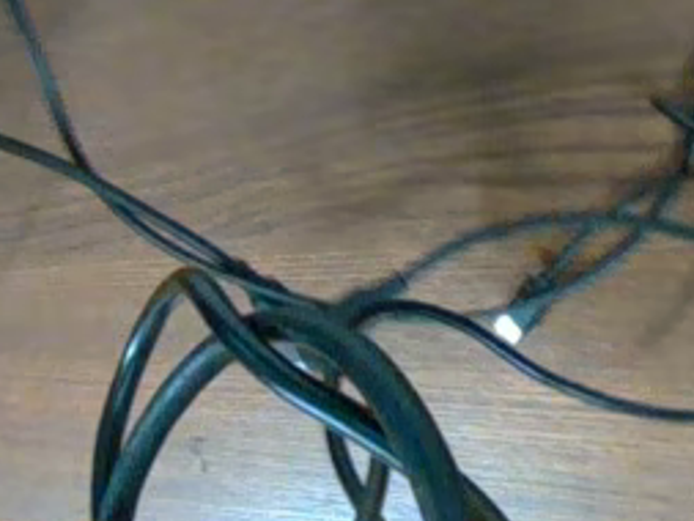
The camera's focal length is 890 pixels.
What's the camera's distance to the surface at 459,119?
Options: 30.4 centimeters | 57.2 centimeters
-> 30.4 centimeters
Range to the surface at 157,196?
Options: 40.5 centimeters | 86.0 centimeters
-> 40.5 centimeters
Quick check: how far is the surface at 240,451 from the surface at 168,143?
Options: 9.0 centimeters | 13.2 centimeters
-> 13.2 centimeters
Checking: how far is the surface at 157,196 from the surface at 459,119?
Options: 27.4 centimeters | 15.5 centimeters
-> 15.5 centimeters
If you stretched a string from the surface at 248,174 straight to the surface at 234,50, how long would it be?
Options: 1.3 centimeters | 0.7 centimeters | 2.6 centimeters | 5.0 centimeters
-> 5.0 centimeters
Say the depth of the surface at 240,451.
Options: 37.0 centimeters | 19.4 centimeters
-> 37.0 centimeters
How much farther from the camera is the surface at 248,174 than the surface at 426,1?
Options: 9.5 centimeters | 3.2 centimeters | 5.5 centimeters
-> 5.5 centimeters
